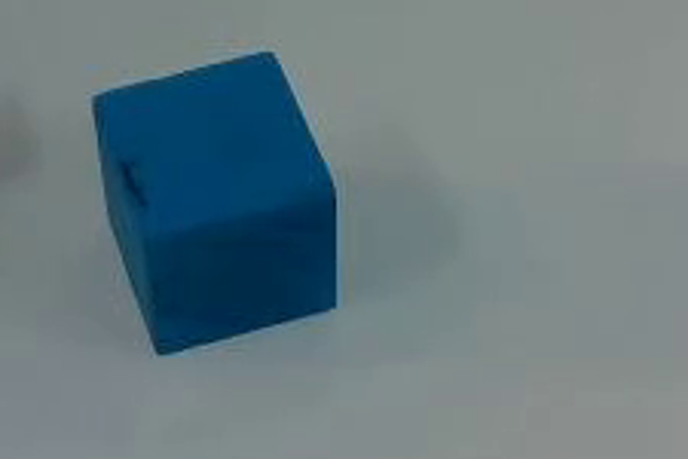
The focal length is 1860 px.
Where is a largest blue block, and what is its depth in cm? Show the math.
Position in the image: (215, 203)
Edge pixels: (189, 72), (253, 330)
Apparent size = √((253 - 189)² + (330 - 72)²) = 266 px
Real size ≈ 6.8 cm
Depth = focal length × real size / apparent size = 1860 × 6.8 / 266 = 47.5 cm
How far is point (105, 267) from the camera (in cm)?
49.3
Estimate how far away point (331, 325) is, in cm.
47.5
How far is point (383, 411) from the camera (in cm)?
45.8
